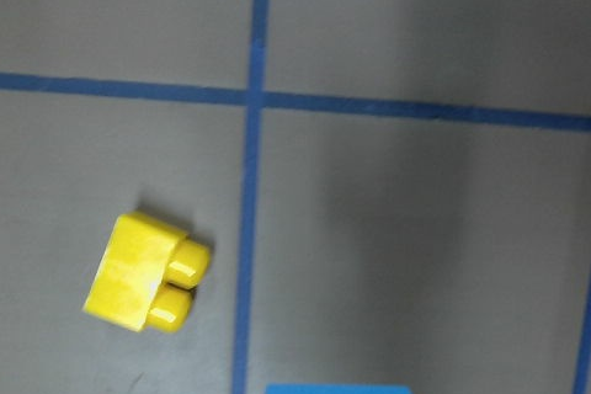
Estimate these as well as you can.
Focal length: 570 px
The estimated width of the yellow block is six centimetres.
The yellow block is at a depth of thirty-four centimetres.
